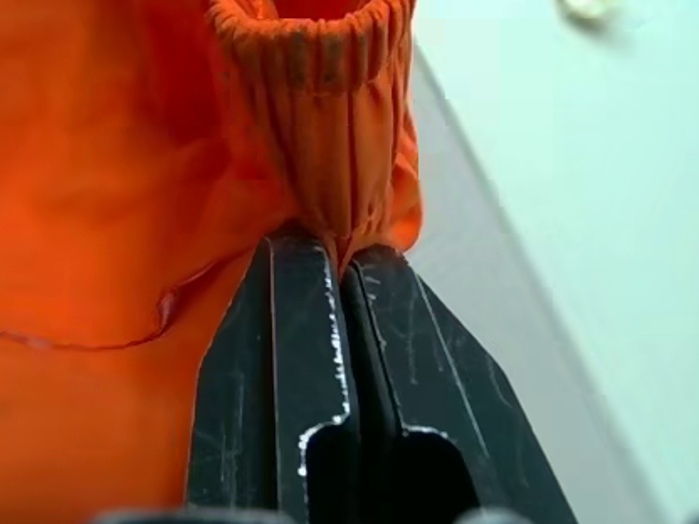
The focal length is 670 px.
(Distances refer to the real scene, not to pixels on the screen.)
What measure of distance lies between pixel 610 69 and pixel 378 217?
0.46 m

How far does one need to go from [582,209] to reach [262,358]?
36.4 cm

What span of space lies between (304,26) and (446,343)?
1.40 inches

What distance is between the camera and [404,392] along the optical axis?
2.57 inches

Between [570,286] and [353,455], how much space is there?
0.32m

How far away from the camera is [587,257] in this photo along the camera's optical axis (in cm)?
38.4

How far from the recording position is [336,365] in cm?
6.6

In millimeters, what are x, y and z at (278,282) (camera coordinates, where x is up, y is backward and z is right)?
(-2, -73, -8)

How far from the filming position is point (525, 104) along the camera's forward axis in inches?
16.04

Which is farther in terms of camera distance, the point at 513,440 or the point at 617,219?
the point at 617,219

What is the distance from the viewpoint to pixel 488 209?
0.35 m

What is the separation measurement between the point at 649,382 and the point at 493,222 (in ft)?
0.39

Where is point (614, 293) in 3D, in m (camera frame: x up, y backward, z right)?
(-0.016, -0.385, 0.144)

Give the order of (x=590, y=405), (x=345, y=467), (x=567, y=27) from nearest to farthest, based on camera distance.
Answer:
(x=345, y=467), (x=590, y=405), (x=567, y=27)

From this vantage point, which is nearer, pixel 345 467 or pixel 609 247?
pixel 345 467

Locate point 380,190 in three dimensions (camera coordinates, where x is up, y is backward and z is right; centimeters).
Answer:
(0.9, -8.2, 0.4)

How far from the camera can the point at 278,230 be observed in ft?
0.27

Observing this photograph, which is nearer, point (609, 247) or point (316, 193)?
point (316, 193)

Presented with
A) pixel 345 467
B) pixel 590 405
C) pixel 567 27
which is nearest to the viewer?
pixel 345 467

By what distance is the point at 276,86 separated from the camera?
7.0 cm

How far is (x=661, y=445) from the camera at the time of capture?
0.36 m

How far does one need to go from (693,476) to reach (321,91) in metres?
0.36

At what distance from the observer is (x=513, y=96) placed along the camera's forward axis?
40.4 cm
